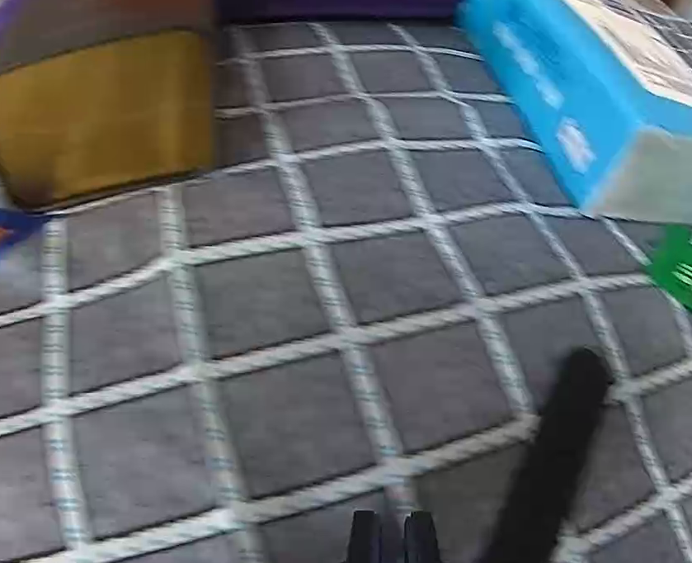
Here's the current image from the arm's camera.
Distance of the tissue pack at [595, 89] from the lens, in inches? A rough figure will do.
7
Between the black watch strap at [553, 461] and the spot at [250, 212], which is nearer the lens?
black watch strap at [553, 461]
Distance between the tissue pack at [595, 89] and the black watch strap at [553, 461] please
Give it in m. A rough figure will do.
0.14
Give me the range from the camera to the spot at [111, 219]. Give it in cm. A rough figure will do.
16
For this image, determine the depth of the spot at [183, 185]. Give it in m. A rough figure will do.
0.17
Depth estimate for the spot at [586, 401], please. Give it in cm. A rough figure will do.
14
